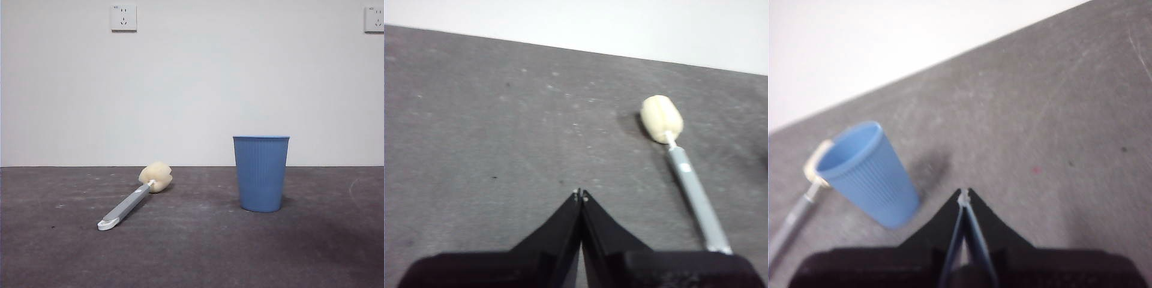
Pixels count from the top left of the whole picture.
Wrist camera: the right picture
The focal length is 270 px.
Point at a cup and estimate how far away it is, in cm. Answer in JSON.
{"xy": [870, 174], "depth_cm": 27.6}
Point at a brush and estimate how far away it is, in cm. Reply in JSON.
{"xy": [795, 215], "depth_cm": 41.9}
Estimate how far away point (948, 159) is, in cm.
39.2
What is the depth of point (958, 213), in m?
0.103
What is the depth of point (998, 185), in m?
0.311
